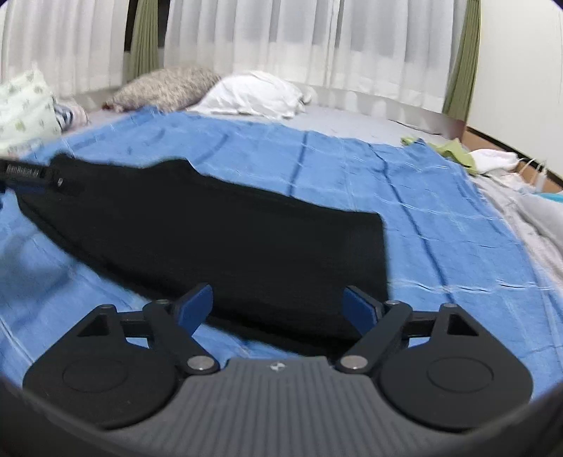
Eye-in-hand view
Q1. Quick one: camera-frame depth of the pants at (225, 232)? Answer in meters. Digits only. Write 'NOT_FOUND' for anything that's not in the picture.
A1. 0.290

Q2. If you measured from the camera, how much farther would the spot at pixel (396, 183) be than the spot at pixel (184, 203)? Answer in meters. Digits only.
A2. 0.183

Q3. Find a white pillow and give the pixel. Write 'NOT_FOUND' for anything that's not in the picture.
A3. (253, 95)

